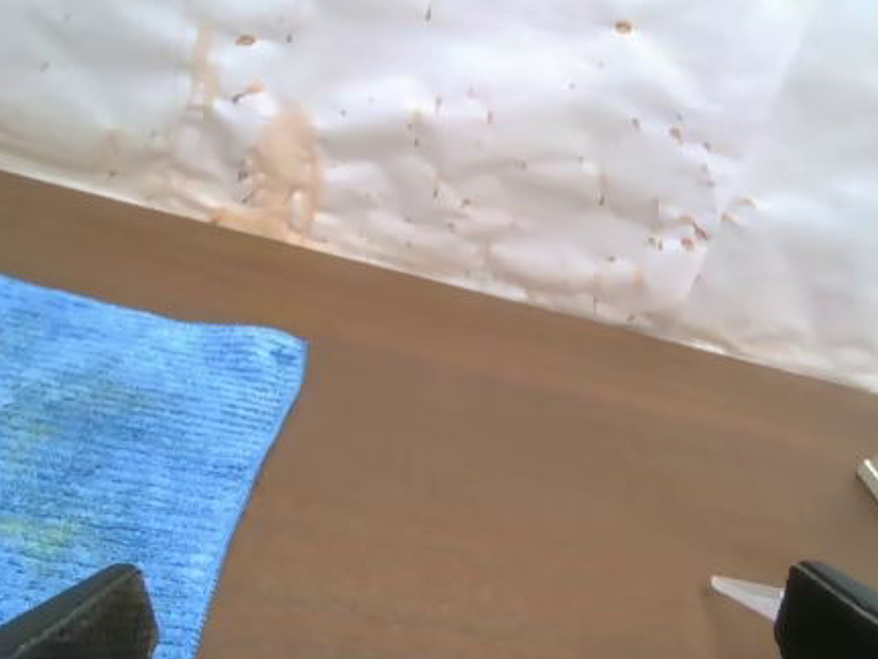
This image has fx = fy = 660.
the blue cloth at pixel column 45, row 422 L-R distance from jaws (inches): left by 8.7
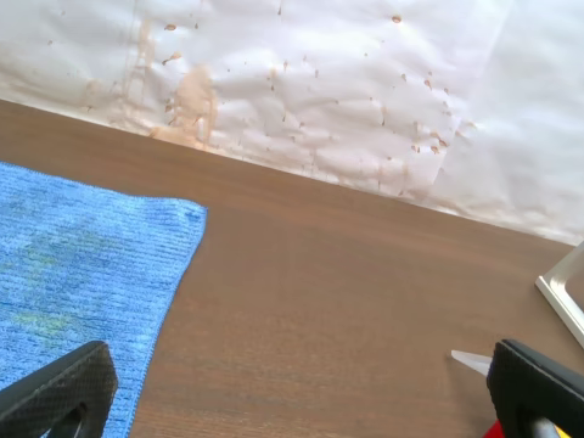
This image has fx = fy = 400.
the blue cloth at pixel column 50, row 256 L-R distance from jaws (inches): left by 8.7
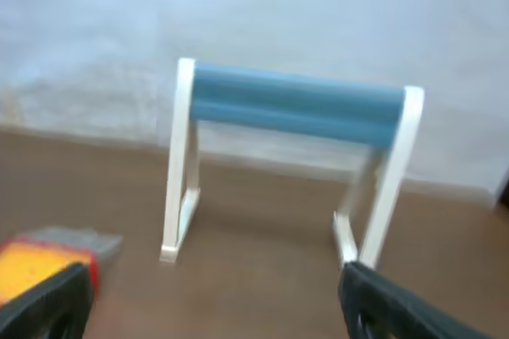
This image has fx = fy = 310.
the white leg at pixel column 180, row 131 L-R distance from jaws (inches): left by 2.1
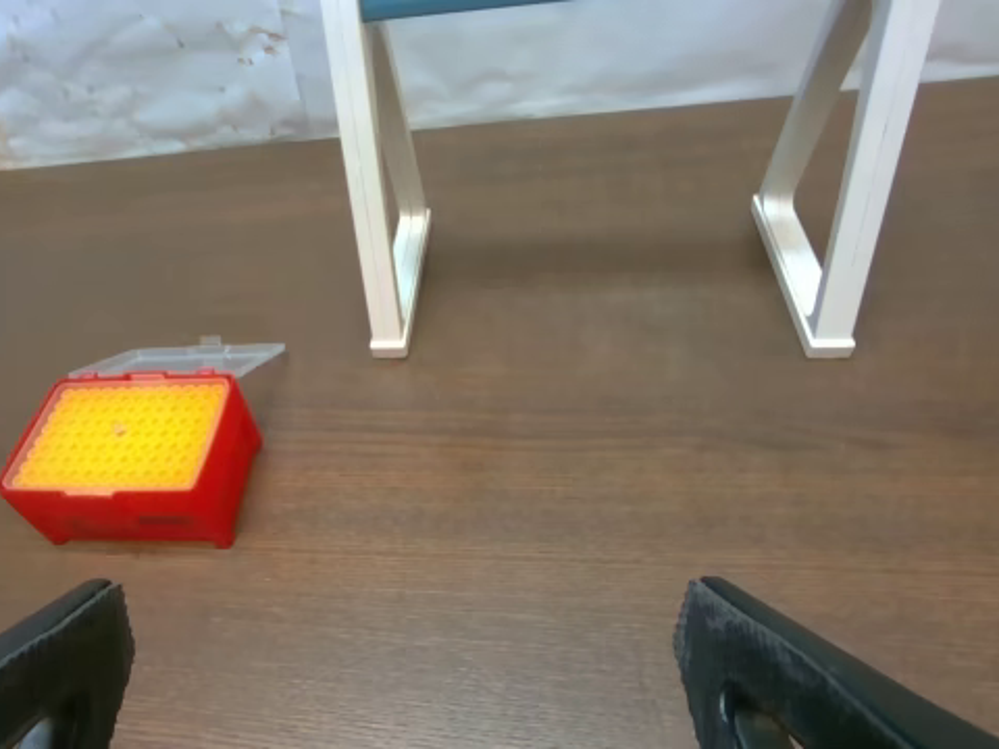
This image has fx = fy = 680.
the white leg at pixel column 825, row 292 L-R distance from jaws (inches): right by 9.9
